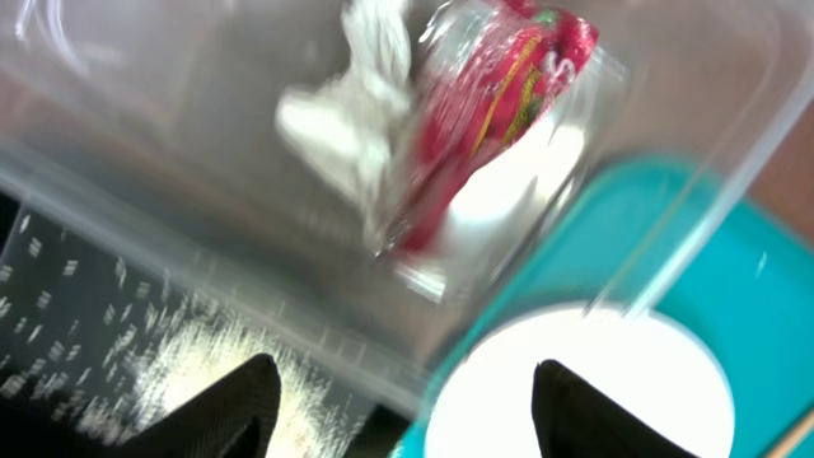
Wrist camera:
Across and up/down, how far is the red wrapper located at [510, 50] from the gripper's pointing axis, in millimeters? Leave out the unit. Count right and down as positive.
+46, -63

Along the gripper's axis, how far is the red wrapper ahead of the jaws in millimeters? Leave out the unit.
131

